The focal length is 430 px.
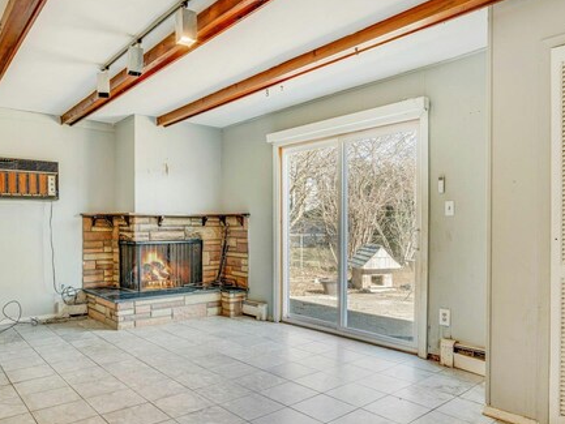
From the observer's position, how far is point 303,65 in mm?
3627

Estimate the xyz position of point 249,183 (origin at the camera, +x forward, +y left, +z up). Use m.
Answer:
(5.73, 0.43, 0.37)

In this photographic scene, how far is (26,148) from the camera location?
17.2ft

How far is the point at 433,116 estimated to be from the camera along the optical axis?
384 centimetres

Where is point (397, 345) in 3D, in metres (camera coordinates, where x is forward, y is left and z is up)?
(4.05, -1.07, -1.25)

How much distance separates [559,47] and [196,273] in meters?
4.65

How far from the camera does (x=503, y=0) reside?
2678mm

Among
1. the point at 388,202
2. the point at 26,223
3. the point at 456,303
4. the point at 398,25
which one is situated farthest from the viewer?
the point at 26,223

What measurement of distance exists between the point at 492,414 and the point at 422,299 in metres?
1.27

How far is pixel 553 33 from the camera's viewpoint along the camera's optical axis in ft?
8.29

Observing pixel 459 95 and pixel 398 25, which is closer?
pixel 398 25

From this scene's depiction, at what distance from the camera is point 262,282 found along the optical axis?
5.47 meters

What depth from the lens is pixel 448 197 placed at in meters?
3.71

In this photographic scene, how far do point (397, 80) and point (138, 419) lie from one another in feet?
11.5

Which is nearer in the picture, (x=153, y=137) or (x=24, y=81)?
(x=24, y=81)

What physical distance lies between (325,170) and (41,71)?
2.96 metres

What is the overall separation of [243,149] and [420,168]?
8.74ft

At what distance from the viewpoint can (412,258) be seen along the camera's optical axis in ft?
13.1

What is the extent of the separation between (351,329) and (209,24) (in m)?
3.20

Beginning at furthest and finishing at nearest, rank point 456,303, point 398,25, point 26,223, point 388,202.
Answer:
point 26,223
point 388,202
point 456,303
point 398,25

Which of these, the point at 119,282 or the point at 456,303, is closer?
the point at 456,303

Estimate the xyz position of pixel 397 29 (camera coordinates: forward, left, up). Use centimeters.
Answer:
(298, -77, 122)

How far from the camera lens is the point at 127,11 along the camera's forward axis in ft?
9.35
